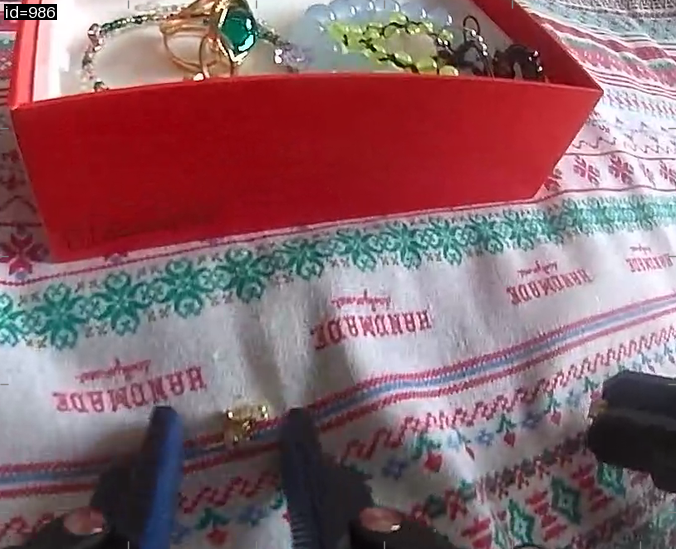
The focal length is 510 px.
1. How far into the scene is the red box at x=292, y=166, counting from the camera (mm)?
around 131 mm
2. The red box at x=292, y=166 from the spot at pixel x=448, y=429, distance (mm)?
around 80 mm
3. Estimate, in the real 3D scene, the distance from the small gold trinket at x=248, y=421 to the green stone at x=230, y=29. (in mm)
around 104 mm
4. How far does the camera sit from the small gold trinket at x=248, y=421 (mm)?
around 117 mm
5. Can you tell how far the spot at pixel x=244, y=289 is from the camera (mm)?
around 134 mm
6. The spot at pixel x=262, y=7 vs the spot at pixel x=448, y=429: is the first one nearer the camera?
no
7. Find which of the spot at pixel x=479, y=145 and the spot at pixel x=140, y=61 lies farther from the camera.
the spot at pixel x=479, y=145
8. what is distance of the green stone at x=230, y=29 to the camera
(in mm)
around 128 mm
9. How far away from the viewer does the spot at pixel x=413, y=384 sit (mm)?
around 135 mm
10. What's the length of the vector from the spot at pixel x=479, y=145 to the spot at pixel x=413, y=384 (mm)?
around 75 mm
